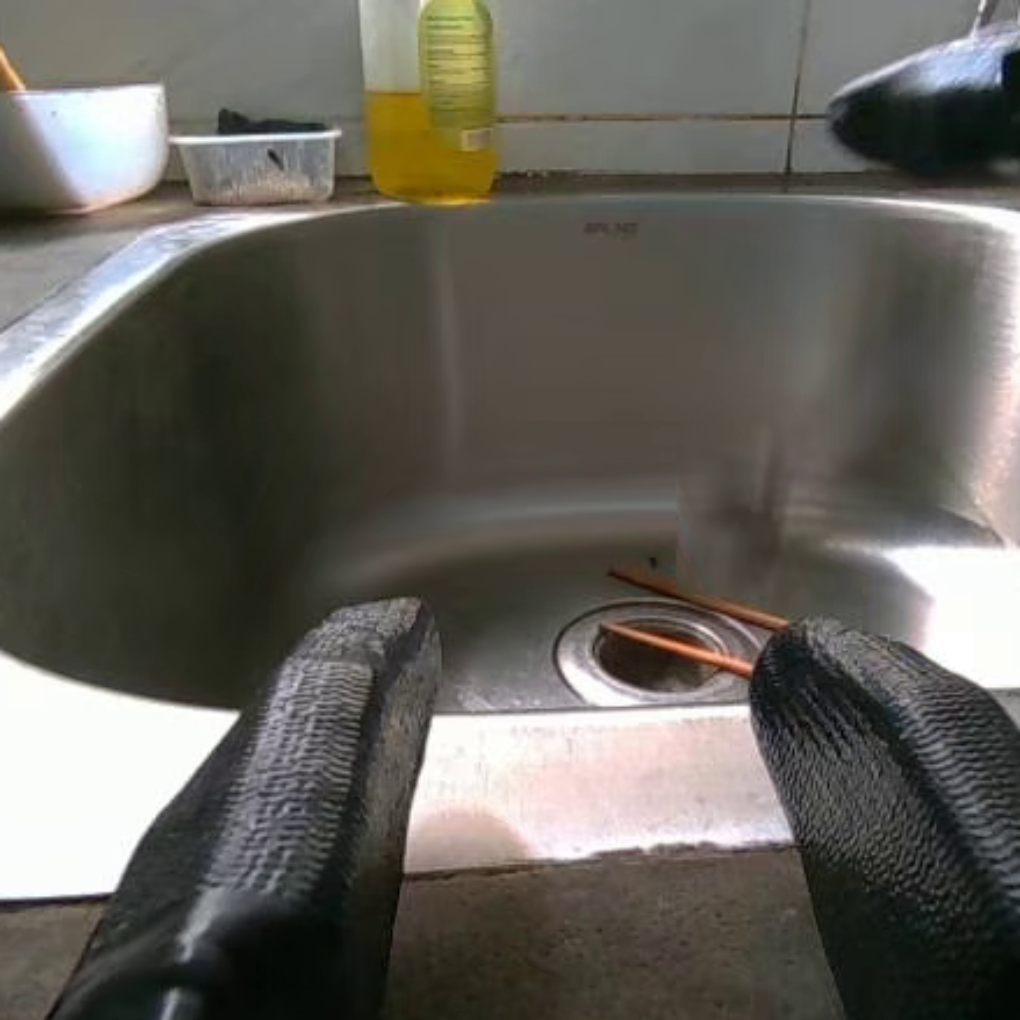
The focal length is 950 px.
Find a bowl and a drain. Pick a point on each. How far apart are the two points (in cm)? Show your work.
Bowl: pixel (33, 149), depth: about 42.0 cm
Drain: pixel (612, 672), depth: about 47.5 cm
Offset across the image: about 35.5 cm
Depth offset = 47.5 - 42.0 = 5.5 cm
Distance = sqrt(offset across the image^2 + depth offset^2) = sqrt(35.5^2 + 5.5^2) = 35.9 cm
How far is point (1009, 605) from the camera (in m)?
0.484
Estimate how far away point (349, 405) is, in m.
0.488
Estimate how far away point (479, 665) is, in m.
0.474
